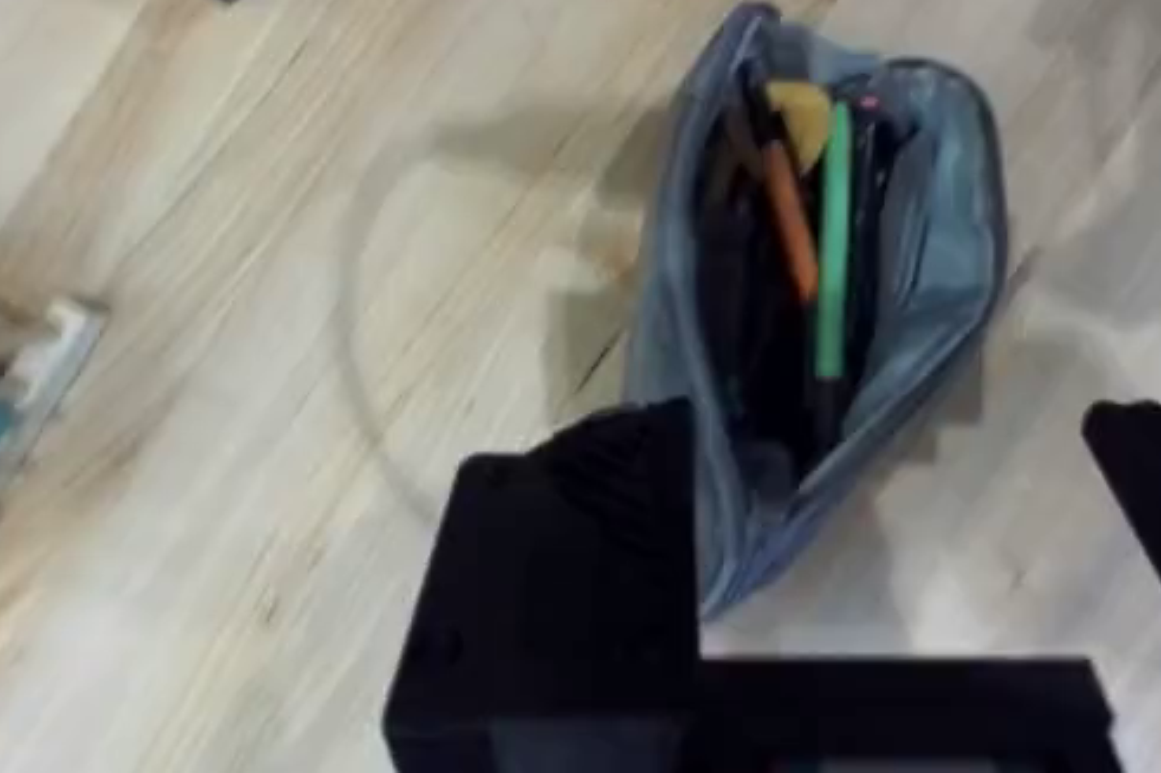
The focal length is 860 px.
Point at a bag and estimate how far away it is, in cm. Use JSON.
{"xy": [764, 504], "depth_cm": 28.0}
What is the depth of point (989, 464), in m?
0.383
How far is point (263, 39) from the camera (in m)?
0.348
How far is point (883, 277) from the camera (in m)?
0.335
